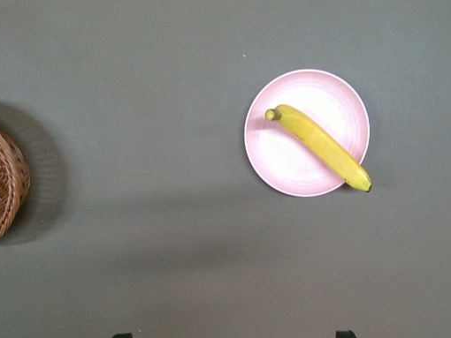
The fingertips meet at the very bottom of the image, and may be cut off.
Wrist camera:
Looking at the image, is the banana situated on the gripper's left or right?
right
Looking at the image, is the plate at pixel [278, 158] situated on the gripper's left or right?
right
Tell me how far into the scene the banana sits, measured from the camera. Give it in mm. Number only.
521
